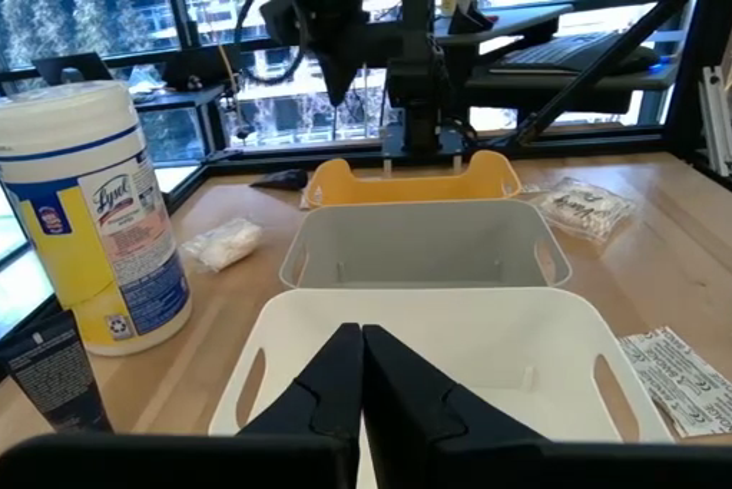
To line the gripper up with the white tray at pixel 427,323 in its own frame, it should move 6.0 cm right and 8.0 cm down.
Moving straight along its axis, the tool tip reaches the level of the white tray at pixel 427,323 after 16.5 cm.
